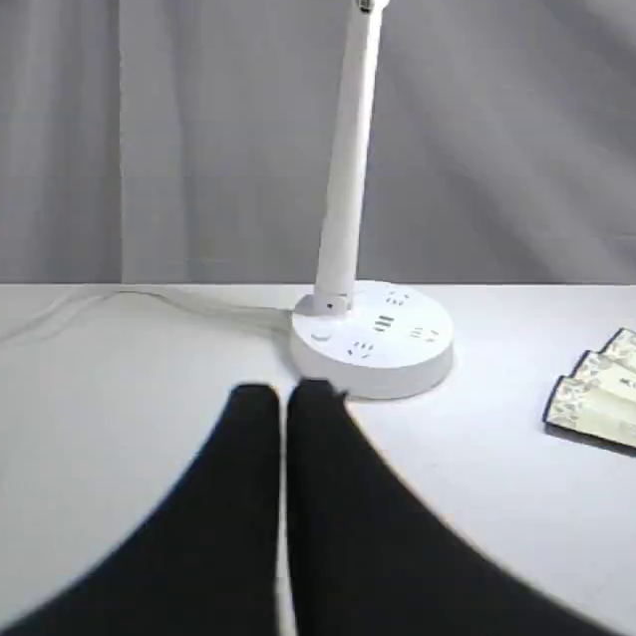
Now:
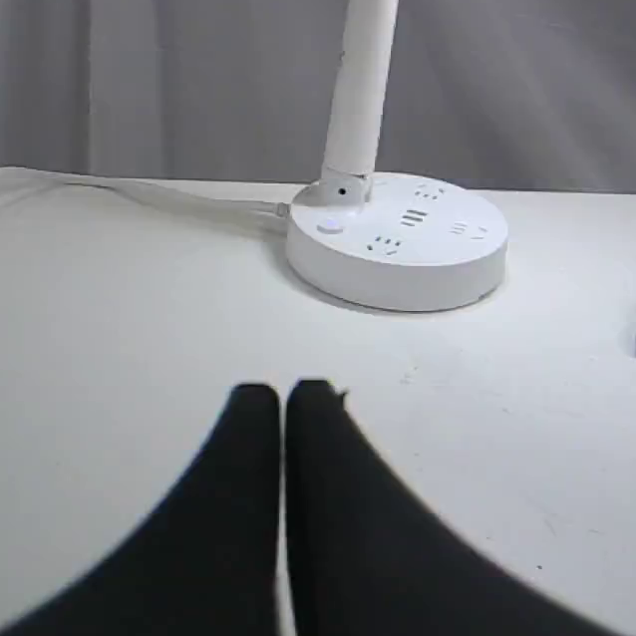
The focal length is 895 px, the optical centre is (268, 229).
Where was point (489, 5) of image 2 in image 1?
[469, 77]
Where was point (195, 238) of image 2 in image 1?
[221, 339]
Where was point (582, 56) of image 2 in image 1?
[553, 118]
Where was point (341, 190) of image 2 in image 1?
[329, 305]
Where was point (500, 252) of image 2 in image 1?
[448, 351]
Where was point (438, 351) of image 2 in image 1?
[399, 432]
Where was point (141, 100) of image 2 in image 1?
[165, 172]
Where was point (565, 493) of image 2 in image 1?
[477, 539]
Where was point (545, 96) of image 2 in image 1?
[522, 153]
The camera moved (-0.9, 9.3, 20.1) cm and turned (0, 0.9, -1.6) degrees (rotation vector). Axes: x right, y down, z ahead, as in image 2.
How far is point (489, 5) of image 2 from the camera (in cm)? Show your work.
Match in image 1: (469, 77)
Lens distortion: small
With the camera's turn undone = (469, 77) rotated by (0, -0.9, 1.6) degrees = (458, 83)
Shift in y = 83 − 5 = 78 px
Pixels from centre = 83 − 229 = -146 px
Depth = (focal length × move down − pixels from centre × move ahead) ÷ shift = (895 × 9.3 − (-146) × 20.1) ÷ 78 = (8323.5 − (-2934.6)) ÷ 78 = 11258.1 ÷ 78 = 144.3 cm
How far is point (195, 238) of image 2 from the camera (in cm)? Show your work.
Match in image 1: (221, 339)
Lens distortion: small
With the camera's turn undone = (221, 339) rotated by (0, -0.9, 1.6) degrees = (204, 338)
Shift in y = 338 − 238 = 100 px
Pixels from centre = 338 − 229 = 109 px
Depth = (focal length × move down − pixels from centre × move ahead) ÷ shift = (895 × 9.3 − 109 × 20.1) ÷ 100 = (8323.5 − 2190.9) ÷ 100 = 6132.6 ÷ 100 = 61.3 cm
